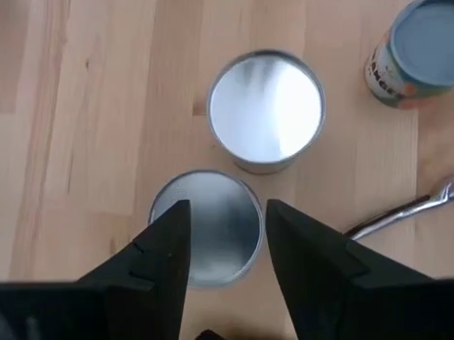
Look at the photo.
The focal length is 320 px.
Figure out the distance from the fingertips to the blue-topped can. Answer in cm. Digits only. 20.7
